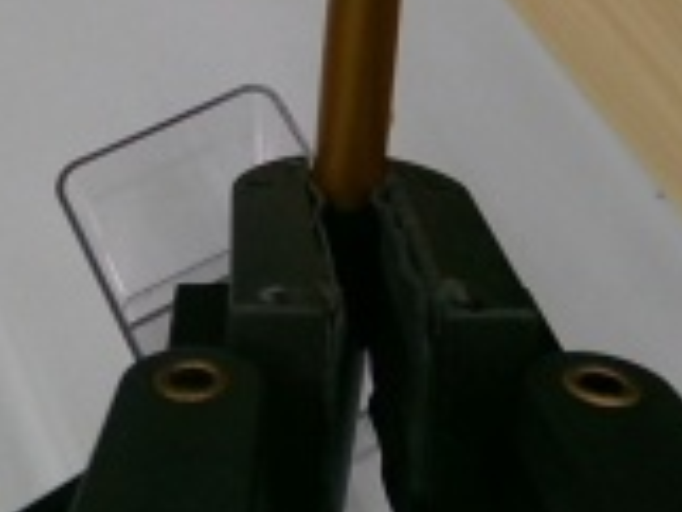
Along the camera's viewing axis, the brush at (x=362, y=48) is 9.1 centimetres out.
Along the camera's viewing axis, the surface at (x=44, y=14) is 35.9 centimetres out.
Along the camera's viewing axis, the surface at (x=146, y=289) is 31.8 centimetres out.
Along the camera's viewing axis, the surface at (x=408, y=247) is 8.7 centimetres out.
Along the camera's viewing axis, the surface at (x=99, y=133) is 34.1 centimetres out.
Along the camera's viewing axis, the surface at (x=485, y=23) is 37.3 centimetres out.
